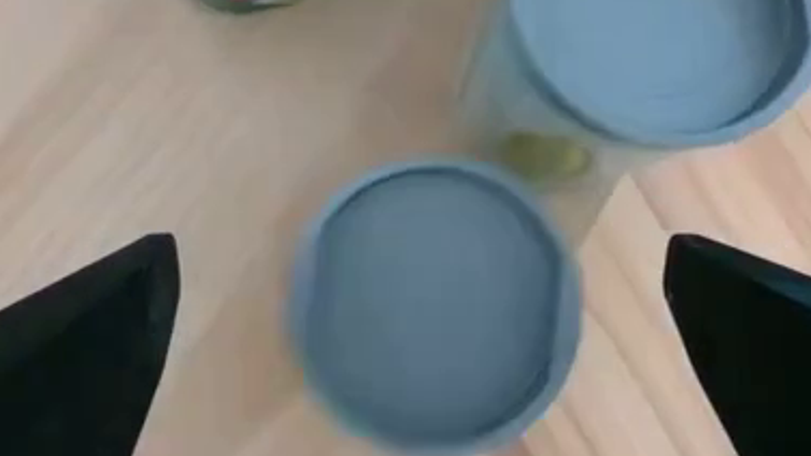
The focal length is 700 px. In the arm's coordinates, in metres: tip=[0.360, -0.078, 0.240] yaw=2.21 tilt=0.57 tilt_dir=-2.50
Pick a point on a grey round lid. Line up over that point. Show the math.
Grey round lid: at (437, 308)
Where the gripper would land: (413, 268)
Offset right in the picture: about 0.005 m
Offset up in the picture: about -0.009 m
Picture right, in the arm's axes = (cos(yaw), sin(yaw)) = (cos(2.21), sin(2.21)) = (-0.597, 0.803)
Picture up, in the arm's axes = (-sin(yaw), cos(yaw)) = (-0.803, -0.597)
Move = offset right * picture right + offset up * picture up = 0.005 * (-0.597, 0.803) + (-0.009) * (-0.803, -0.597) = (0.004, 0.009) m
New position = tip + move = (0.360, -0.078) + (0.004, 0.009) = (0.364, -0.069) m
Length of the move = sqrt(0.004^2 + 0.009^2) = 0.010 m
Lined up to begin with (within 0.02 m)? 0.010 < 0.02, so yes
